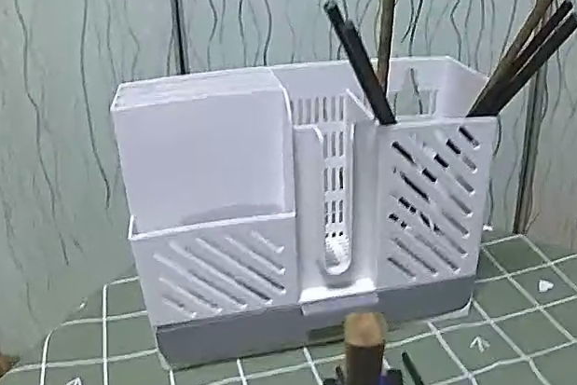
The range from the camera to the long black chopstick at [343, 26] is 26.9 centimetres.
The white slotted utensil holder at [364, 215] has a width of 23.9 centimetres.
The z-distance from the camera to the white slotted utensil holder at [364, 215] is 37.3 centimetres.
